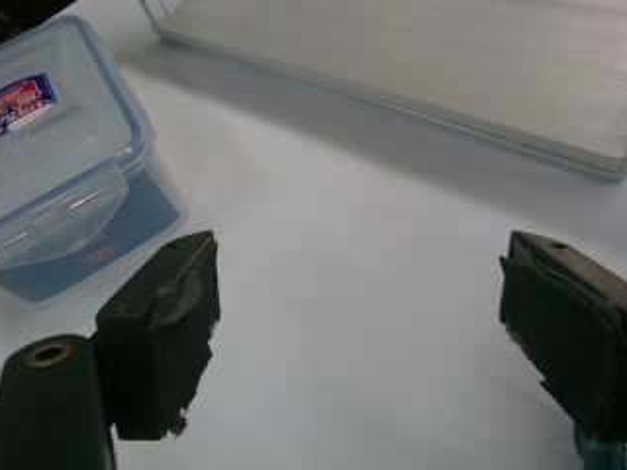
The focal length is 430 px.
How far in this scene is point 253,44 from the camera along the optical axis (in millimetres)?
343

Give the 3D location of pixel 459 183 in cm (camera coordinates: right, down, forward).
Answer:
(8.5, -3.0, 24.5)

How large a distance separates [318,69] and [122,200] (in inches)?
6.52

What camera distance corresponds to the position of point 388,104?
28.6 centimetres

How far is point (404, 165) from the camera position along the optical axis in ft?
0.856

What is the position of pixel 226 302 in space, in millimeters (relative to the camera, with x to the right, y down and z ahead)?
(-48, 37, 235)

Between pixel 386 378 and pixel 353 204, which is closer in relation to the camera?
pixel 386 378

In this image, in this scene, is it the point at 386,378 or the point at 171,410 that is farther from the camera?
the point at 386,378

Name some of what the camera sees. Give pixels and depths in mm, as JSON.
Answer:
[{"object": "box", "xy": [22, 147], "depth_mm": 233}]

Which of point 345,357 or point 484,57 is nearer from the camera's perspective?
point 345,357

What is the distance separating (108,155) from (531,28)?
279 mm

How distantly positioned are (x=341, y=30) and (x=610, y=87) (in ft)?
0.617

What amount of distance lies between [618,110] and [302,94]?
0.201 meters

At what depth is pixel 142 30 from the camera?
420 mm

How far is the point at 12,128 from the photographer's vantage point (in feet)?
0.803

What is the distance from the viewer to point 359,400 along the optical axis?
192 mm

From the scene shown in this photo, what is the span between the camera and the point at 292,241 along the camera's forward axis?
248 millimetres

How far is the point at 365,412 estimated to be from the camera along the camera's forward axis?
189 mm
